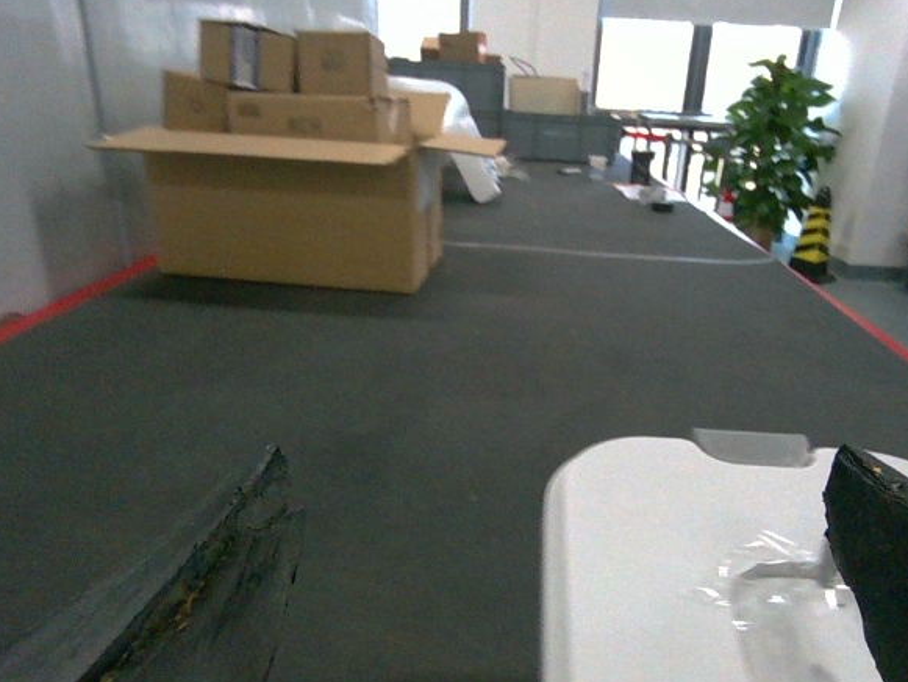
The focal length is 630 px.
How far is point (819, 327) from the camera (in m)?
1.044
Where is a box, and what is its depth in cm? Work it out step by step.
Pixel: (343, 64)
Edge pixels: (342, 32), (342, 94)
Apparent span = 94 - 32 = 62 px
True span: about 9.5 cm
Depth = focal length * true span / apparent span = 630 * 9.5 / 62 = 96.5 cm
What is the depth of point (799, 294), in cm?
120.6
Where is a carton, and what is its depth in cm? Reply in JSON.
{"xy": [193, 100], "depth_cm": 105.1}
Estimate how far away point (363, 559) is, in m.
0.496
